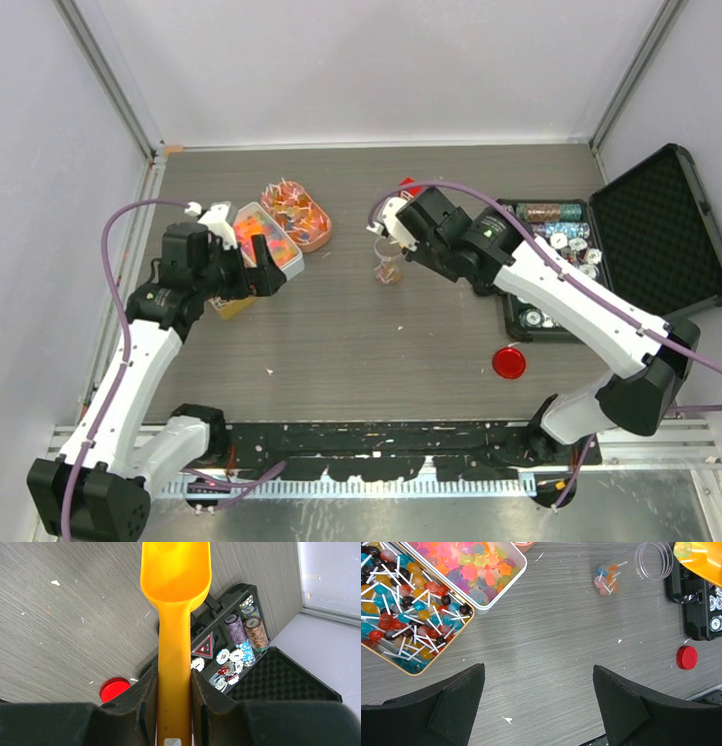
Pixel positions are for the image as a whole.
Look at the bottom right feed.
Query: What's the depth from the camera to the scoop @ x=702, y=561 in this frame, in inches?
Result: 9.8 inches
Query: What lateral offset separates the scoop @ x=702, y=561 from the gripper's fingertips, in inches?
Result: Right: 8.8 inches
